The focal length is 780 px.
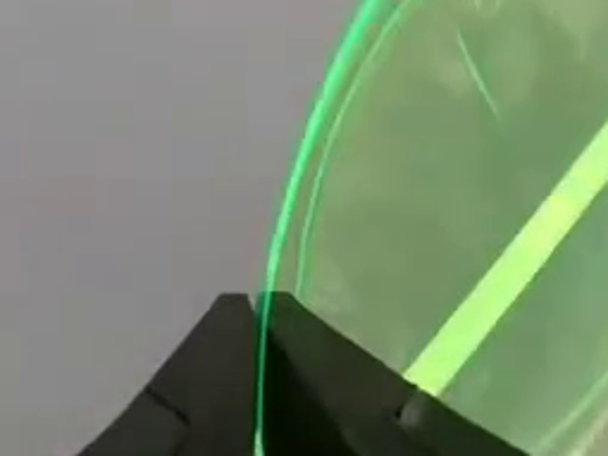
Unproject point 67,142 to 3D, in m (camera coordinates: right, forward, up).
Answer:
(-0.069, 0.220, 0.025)

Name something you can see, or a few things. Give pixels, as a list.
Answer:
- small translucent green plate [578, 163]

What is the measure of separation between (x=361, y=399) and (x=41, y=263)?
164 millimetres

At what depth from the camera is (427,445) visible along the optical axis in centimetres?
6.8

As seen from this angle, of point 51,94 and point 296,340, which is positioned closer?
point 296,340

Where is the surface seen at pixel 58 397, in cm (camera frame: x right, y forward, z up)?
(-7.1, 21.9, -4.9)

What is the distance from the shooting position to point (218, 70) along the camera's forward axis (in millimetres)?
225

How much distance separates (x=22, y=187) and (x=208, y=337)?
14.9 centimetres

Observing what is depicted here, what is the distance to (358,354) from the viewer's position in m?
0.087

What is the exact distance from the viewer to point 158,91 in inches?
8.77

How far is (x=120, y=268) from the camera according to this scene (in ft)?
0.725

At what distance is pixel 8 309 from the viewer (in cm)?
21.7

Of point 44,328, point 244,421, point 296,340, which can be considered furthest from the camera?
point 44,328

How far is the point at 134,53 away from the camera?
22.2 cm

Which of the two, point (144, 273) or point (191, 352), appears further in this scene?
point (144, 273)

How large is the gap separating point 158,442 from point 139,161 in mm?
166

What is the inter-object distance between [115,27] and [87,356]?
3.81 inches

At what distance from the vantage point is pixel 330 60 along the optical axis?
0.750 ft
